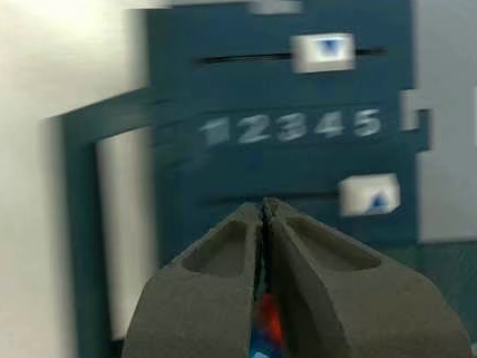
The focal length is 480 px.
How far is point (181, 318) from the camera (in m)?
0.073
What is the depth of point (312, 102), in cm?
19.0
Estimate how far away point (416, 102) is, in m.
0.190
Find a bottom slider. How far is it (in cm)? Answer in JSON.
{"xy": [371, 194], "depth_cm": 19.0}
